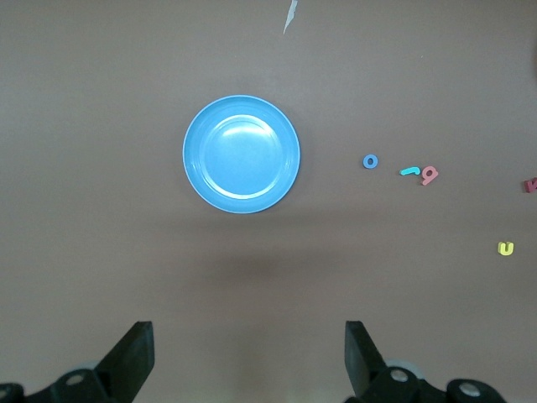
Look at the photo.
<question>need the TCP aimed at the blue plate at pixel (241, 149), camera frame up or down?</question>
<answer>Nudge it up.</answer>
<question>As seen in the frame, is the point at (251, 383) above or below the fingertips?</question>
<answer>The point at (251, 383) appears below the fingertips in the frame.</answer>
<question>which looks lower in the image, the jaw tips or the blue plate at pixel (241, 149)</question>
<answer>In the image, the jaw tips appear lower than the blue plate at pixel (241, 149).</answer>
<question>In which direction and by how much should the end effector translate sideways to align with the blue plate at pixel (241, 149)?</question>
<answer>From here, 4.2 centimeters left.</answer>
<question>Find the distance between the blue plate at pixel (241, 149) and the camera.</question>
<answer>Roughly 56.4 centimeters.</answer>
